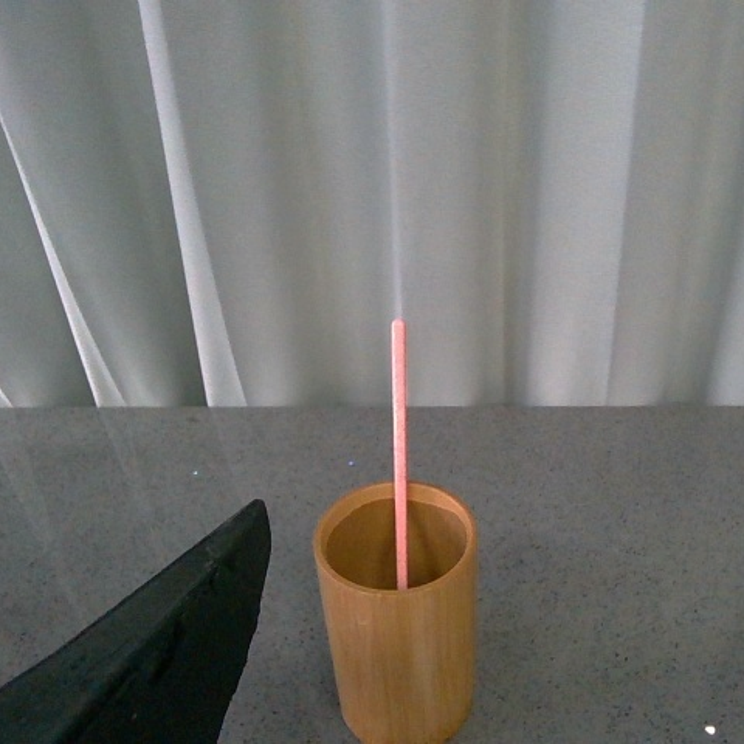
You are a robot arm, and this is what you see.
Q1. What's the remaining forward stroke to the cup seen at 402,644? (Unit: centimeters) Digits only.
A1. 12

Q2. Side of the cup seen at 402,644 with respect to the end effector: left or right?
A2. left

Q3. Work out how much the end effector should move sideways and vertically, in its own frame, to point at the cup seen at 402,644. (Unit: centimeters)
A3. left by 4 / down by 19

